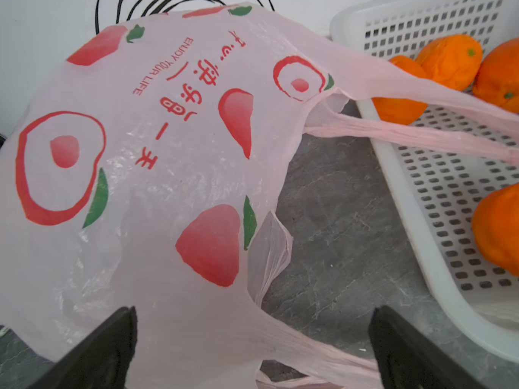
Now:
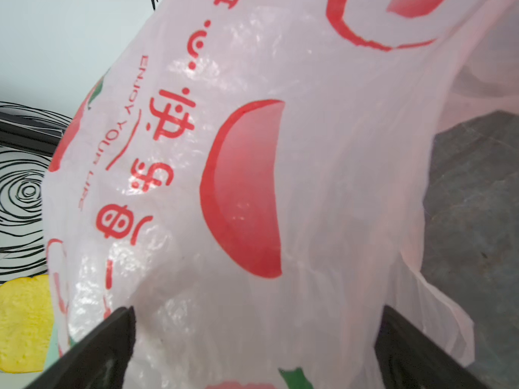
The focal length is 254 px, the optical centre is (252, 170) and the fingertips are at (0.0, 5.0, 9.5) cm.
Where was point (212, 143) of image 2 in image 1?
[222, 95]
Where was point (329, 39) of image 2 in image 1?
[268, 79]
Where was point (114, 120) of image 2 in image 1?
[164, 59]
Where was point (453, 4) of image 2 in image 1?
[308, 93]
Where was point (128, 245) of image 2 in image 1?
[182, 120]
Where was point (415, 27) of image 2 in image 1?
[298, 94]
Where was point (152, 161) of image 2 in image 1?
[194, 88]
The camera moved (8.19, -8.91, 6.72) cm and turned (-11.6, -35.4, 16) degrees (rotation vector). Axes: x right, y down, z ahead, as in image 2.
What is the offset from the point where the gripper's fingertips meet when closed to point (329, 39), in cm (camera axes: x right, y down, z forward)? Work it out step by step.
Match in image 1: (268, 79)
Lens distortion: small
With the camera's turn undone = (268, 79) rotated by (11.6, 35.4, -16) degrees = (419, -47)
Parallax in x = 419 - 329 = 90 px
Pixels from centre = 419 - 252 = 167 px
Depth = (focal length * move right - pixels from centre * move ahead) / parallax = (254 * 8.19 - 167 * 6.72) / 90 = (2080.26 - 1122.24) / 90 = 958.02 / 90 = 10.6 cm
Right of the camera ~ 3.3 cm
Down from the camera ~ -5.2 cm
From the fingertips = (right, down, depth) - fingertips = (3.3, -5.2, 10.6) - (0.0, 5.0, 9.5) = (3.3, -10.2, 1.1) cm
Is that point where the fingertips would close? no
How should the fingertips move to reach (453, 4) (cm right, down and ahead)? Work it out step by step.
Match in image 1: (308, 93)
Lens distortion: small
With the camera's turn undone = (308, 93) rotated by (11.6, 35.4, -16) degrees = (499, -69)
Parallax in y = -69 - 4 = -73 px
Pixels from centre = -69 - 170 = -239 px
Depth = (focal length * move down - pixels from centre * move ahead) / parallax = (254 * (-8.91) - (-239) * 6.72) / (-73) = (-2263.14 - (-1606.08)) / (-73) = -657.06 / (-73) = 9.0 cm
Right of the camera ~ 7.2 cm
Down from the camera ~ -5.6 cm
From the fingertips = (right, down, depth) - fingertips = (7.2, -5.6, 9.0) - (0.0, 5.0, 9.5) = (7.2, -10.6, -0.5) cm
Is that point where the fingertips would close? no
